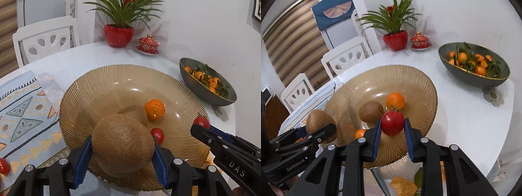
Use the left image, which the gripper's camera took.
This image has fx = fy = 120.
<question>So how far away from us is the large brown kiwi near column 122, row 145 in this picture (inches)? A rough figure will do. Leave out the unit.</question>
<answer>3</answer>
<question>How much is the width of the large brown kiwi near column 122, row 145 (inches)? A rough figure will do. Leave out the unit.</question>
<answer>2</answer>
